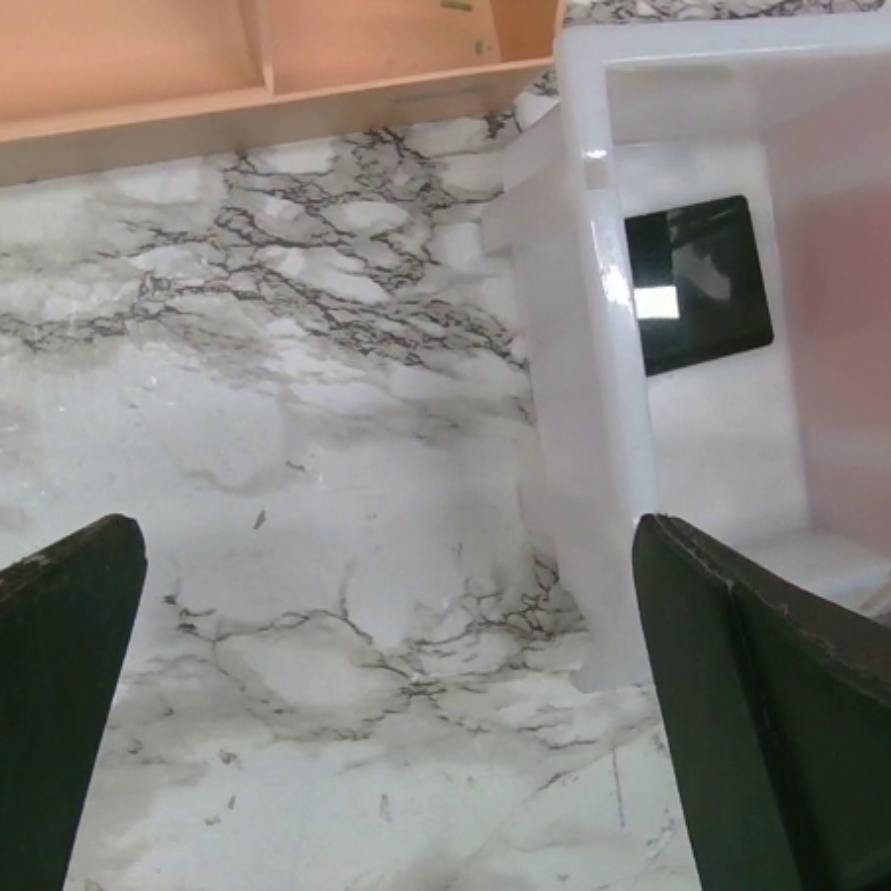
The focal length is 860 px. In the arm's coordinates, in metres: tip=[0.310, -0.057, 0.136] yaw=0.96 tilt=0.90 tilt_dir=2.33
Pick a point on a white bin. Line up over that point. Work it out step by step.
White bin: pixel (816, 445)
Spot straight below the gripper: (310, 490)
Offset right in the image ≈ 0.177 m
Offset up in the image ≈ 0.013 m
Image right, in the arm's axes = (cos(yaw), sin(yaw)) = (cos(0.96), sin(0.96)) = (0.574, 0.819)
Image up, in the arm's axes = (-sin(yaw), cos(yaw)) = (-0.819, 0.574)
Move = offset right × image right + offset up × image up = 0.177 × (0.574, 0.819) + 0.013 × (-0.819, 0.574) = (0.091, 0.152) m
New position = tip + move = (0.310, -0.057) + (0.091, 0.152) = (0.401, 0.095) m
Length of the move = √(0.091² + 0.152²) = 0.177 m
Lined up to begin with (within 0.02 m)? 0.177 ≥ 0.02, so no
